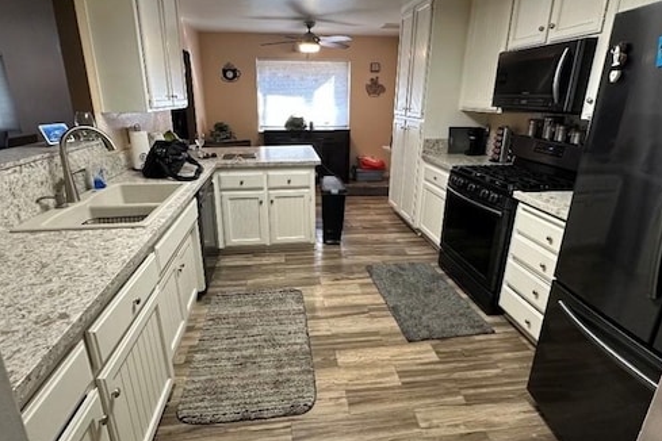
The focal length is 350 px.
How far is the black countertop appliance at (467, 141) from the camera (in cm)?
341.8
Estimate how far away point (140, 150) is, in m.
2.57
